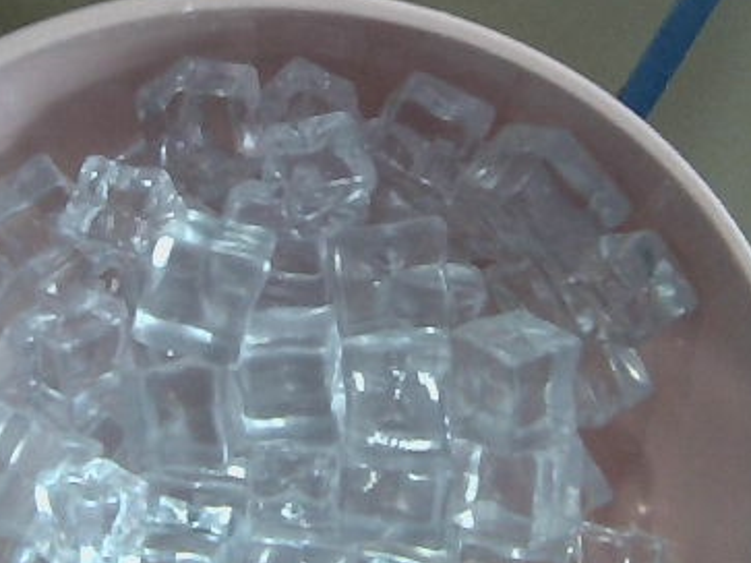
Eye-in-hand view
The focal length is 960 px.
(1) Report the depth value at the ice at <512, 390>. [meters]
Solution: The distance from the camera to the ice at <512, 390> is 0.204 m.
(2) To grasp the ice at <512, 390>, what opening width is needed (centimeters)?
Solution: The width of the ice at <512, 390> is 2.6 cm.
